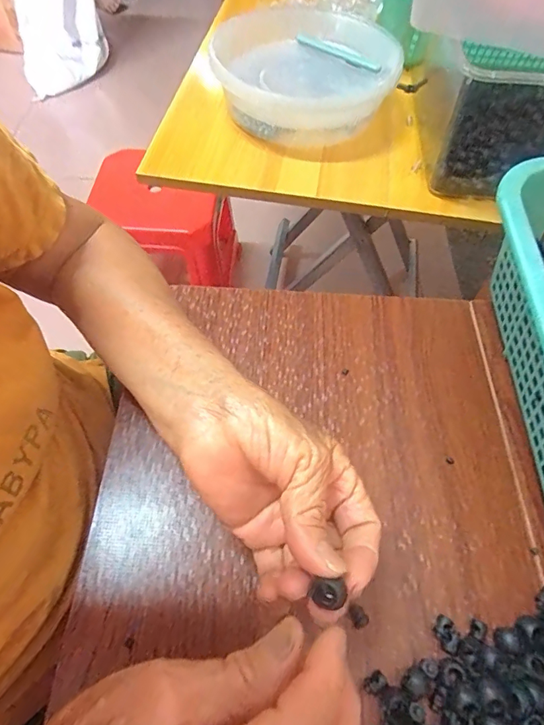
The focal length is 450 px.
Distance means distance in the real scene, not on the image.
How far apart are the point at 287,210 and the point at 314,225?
0.074 metres

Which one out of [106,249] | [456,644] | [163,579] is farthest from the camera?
[106,249]

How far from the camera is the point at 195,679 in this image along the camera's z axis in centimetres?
16.1

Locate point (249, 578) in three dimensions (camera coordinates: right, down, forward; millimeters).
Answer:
(-14, 133, 276)

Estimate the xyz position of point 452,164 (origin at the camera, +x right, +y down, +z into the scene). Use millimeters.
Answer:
(212, -232, 532)

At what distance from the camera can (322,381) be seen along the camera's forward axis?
35.2cm

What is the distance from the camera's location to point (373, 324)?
1.263 ft

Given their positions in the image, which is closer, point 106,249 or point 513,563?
point 513,563

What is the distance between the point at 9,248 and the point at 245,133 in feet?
1.308

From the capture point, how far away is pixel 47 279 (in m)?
0.317

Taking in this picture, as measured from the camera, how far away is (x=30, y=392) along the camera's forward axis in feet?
0.852

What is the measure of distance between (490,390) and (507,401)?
0.014m

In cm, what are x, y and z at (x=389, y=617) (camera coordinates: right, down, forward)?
(7.1, 15.4, 27.0)

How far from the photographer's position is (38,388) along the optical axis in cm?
26.7

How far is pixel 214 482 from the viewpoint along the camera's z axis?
0.729 feet

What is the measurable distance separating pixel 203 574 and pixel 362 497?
117 millimetres

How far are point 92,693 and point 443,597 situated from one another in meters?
0.206

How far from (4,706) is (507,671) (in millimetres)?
304

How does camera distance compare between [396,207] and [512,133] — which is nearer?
[396,207]

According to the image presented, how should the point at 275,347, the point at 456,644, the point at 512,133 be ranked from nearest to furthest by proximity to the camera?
the point at 456,644, the point at 275,347, the point at 512,133

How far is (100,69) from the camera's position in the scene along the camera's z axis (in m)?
1.558

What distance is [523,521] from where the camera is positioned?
297mm

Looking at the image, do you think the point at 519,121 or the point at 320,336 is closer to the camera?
the point at 320,336
